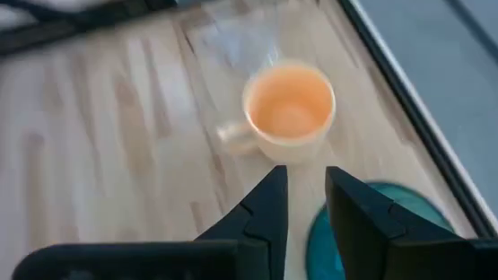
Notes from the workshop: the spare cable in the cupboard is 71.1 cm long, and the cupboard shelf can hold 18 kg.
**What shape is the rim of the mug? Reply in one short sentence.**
The mug's rim is round.

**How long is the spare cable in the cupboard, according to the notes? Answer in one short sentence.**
The spare cable is 71.1 cm long.

**Is my end effector aligned on the tumbler at pixel [292, 111] inside 29 mm? (Y/N)**
N

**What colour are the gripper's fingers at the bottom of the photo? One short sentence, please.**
The gripper's fingers are black.

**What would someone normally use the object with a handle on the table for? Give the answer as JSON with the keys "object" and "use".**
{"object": "mug", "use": "holding drinks such as coffee or tea"}

**Give the along-axis distance from the fingertip plane to the tumbler at pixel [292, 111]. In millimetres, please.**
264

